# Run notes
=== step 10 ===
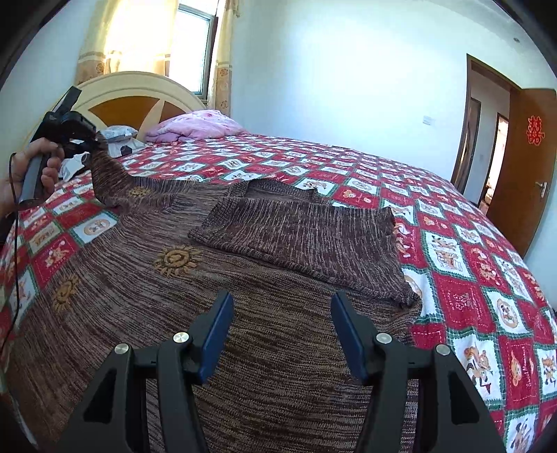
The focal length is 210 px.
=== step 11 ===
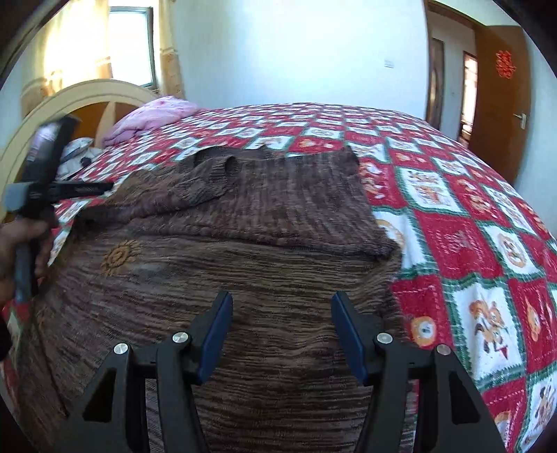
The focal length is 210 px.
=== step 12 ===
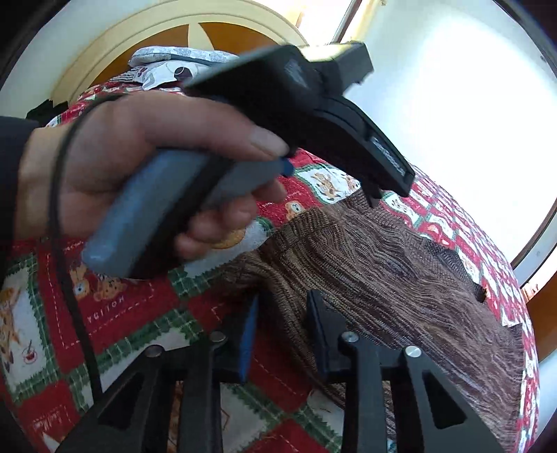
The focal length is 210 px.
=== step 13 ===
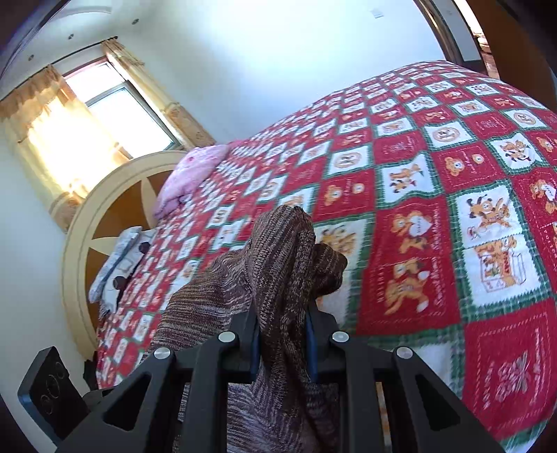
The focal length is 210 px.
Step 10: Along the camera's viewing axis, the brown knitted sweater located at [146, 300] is 158mm out.
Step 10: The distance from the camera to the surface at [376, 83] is 1536mm.
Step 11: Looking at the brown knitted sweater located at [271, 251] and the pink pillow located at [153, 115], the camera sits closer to the brown knitted sweater.
